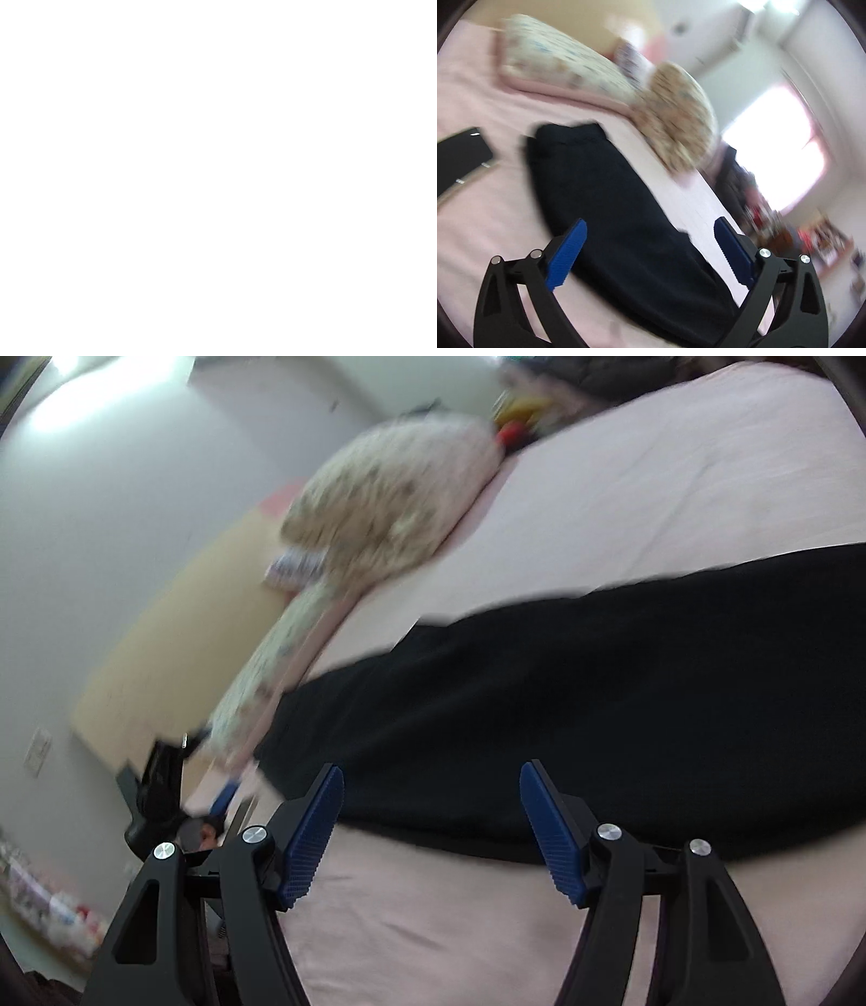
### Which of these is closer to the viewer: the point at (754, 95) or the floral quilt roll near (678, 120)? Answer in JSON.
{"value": "floral quilt roll near (678, 120)"}

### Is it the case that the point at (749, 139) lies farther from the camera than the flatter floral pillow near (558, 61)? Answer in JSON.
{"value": true}

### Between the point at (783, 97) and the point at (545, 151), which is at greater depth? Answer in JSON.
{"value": "point at (783, 97)"}

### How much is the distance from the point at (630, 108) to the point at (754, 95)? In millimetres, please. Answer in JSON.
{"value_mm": 2293}

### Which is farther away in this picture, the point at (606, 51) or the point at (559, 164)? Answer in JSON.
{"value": "point at (606, 51)"}

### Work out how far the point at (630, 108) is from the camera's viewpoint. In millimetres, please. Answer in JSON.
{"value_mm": 650}

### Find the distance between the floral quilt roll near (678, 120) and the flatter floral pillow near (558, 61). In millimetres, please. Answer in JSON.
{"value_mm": 521}

